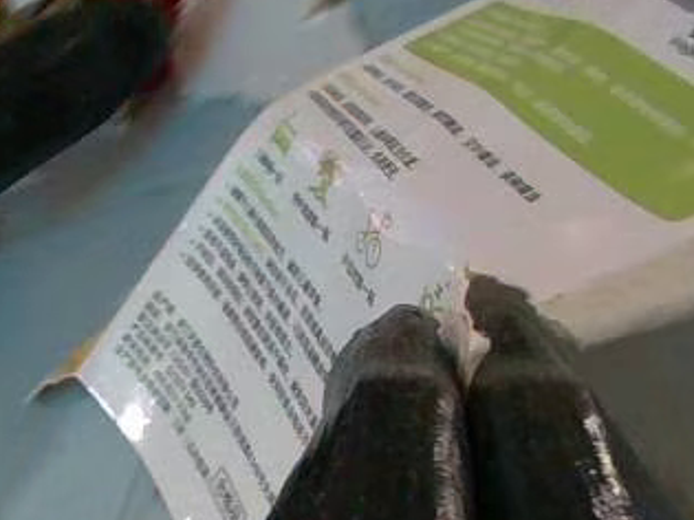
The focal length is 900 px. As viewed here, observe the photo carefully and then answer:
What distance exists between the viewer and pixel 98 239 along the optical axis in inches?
8.21

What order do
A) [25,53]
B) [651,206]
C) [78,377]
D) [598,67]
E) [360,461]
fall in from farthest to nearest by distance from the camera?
[25,53]
[78,377]
[598,67]
[651,206]
[360,461]

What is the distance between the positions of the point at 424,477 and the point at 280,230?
89 mm

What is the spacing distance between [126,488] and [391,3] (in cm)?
12.9

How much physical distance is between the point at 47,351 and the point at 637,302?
128mm

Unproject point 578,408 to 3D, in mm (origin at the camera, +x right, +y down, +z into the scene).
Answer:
(18, 12, 69)

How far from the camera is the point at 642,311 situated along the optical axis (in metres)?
0.10

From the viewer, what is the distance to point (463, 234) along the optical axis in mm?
122

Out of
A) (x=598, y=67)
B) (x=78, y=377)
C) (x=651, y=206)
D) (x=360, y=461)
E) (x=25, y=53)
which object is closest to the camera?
(x=360, y=461)

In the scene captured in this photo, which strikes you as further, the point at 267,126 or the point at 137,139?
the point at 137,139

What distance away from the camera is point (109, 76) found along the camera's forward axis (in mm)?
225

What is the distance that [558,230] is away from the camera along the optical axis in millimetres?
116

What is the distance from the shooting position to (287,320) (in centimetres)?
14.0

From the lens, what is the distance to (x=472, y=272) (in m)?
0.11

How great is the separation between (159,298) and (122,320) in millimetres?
10

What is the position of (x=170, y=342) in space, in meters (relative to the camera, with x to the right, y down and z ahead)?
(-0.031, 0.015, 0.157)

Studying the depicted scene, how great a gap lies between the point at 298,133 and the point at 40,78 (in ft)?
0.30

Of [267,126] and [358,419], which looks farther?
[267,126]

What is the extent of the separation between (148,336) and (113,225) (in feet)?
0.18

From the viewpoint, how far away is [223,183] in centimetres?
16.2

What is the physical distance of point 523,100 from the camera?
0.462ft

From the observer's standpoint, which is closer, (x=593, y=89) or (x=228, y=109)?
(x=593, y=89)

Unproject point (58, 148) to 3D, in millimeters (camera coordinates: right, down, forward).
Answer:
(-72, -28, 224)
